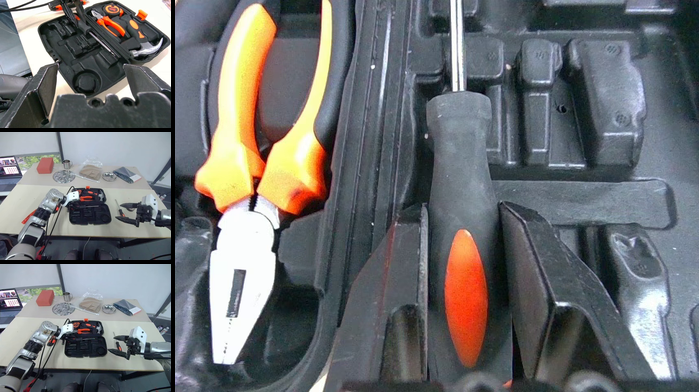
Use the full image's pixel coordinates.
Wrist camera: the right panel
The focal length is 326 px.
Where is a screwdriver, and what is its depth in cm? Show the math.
Position in the image: (458, 244)
Edges: (432, 186), (492, 185)
Span in the image = sqrt((492 - 432)^2 + (186 - 185)^2) = 60 px
True span: about 1.6 cm
Distance = focal length * true span / span in the image = 326 * 1.6 / 60 = 8.7 cm
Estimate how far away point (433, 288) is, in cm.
7.9
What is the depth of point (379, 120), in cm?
10.9
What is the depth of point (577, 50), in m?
0.119
